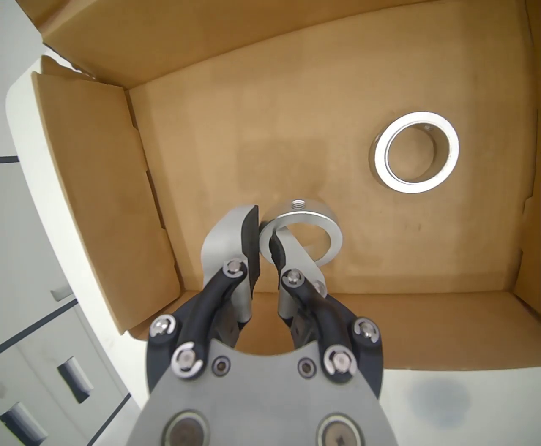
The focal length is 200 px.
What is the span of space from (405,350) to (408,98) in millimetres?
160

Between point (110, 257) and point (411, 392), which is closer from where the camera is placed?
point (110, 257)

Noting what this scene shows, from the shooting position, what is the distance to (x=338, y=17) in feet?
0.39

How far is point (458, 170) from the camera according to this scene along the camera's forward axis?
0.13 meters

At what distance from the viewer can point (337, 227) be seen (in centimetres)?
11.4

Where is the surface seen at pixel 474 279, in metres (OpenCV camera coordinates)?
(0.161, 0.041, 0.143)

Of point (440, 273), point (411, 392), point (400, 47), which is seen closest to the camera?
point (400, 47)

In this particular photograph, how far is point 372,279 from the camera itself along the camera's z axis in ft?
0.54

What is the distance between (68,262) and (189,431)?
330mm

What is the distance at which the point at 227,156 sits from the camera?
166 mm

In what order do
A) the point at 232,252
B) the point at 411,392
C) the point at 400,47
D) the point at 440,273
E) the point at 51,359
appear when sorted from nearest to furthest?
the point at 232,252, the point at 400,47, the point at 440,273, the point at 411,392, the point at 51,359

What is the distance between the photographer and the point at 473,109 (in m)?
0.12

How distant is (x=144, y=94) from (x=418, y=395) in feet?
1.28

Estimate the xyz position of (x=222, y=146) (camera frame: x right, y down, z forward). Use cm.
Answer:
(-3.3, -6.5, 16.5)

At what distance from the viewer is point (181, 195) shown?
188mm

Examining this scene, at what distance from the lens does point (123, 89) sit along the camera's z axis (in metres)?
0.17

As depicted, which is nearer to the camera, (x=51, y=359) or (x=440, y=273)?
(x=440, y=273)

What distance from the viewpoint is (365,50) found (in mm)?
123

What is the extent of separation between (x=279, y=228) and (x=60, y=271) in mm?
621

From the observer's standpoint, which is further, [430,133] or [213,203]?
[213,203]

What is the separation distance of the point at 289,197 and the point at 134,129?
0.496ft

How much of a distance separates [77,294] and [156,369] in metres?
0.33

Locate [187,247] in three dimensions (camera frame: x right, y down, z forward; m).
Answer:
(-0.077, 0.022, 0.203)
